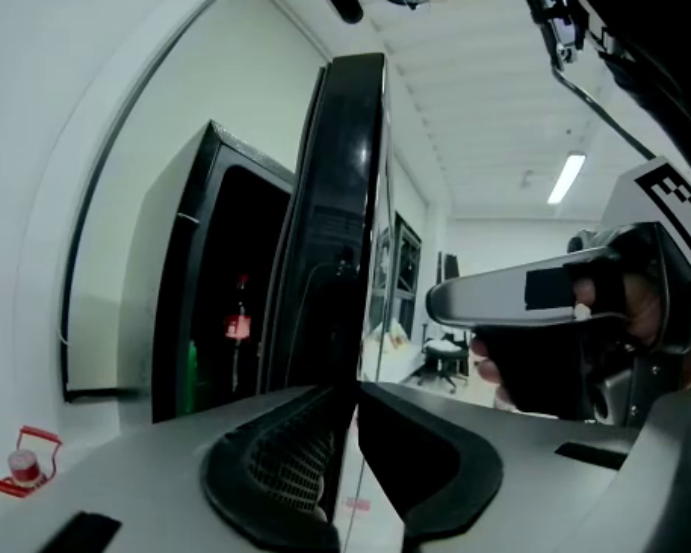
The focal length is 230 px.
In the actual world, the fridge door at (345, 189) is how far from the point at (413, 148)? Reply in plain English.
Close to 3.07 m.
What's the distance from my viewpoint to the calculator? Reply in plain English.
I can't find the calculator in this picture.
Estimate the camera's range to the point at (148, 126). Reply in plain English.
The depth is 0.56 m.
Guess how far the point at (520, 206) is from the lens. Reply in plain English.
Looks like 2.92 m.
